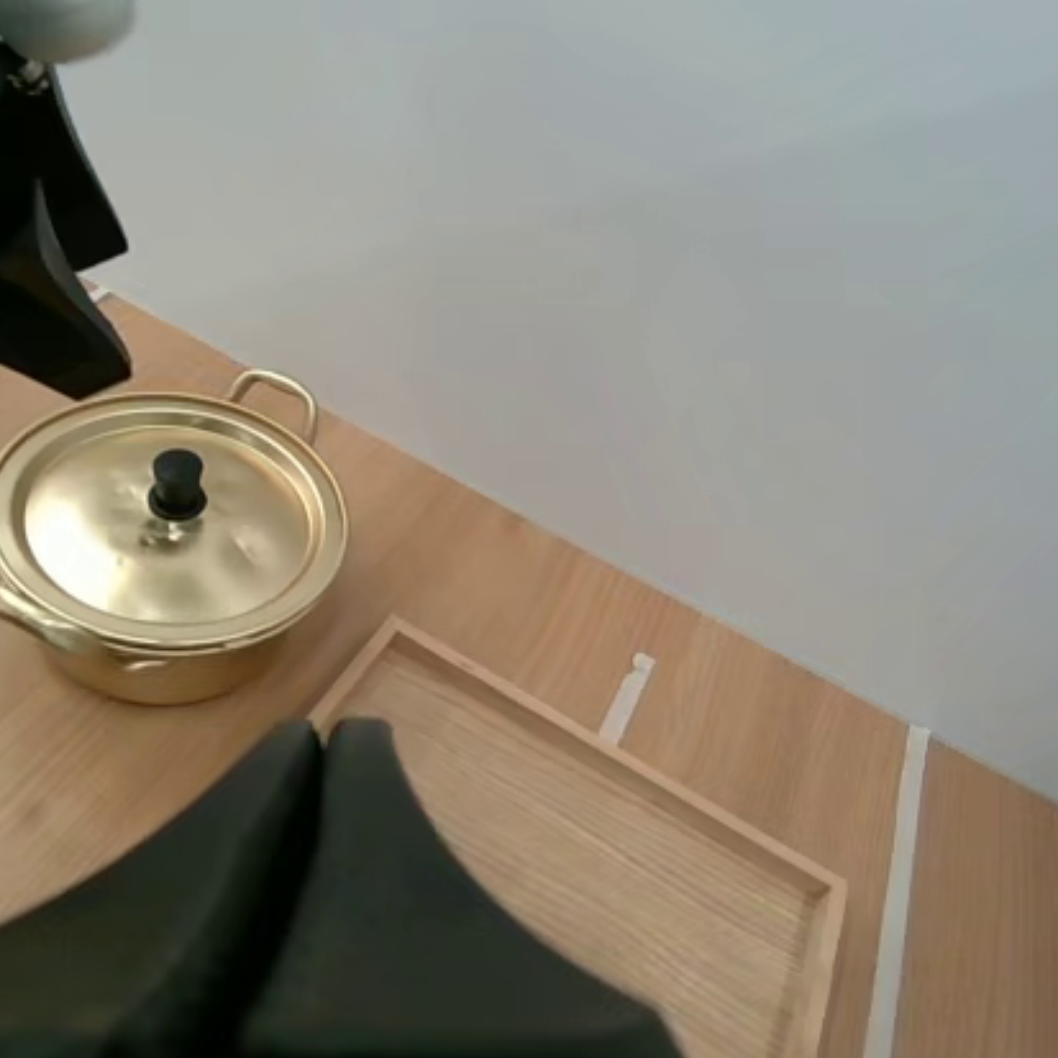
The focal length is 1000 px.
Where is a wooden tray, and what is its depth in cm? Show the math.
Pixel: (659, 892)
Opposite edges: (382, 628), (821, 1029)
Size in the image = √((821 - 382)² + (1029 - 628)²) = 595 px
True size ≈ 26.7 cm
Depth = focal length · true size / size in the image = 1000 · 26.7 / 595 = 44.9 cm
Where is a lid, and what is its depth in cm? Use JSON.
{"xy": [165, 521], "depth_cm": 46.4}
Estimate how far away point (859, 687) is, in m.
0.597
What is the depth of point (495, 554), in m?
0.614
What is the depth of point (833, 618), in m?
0.578
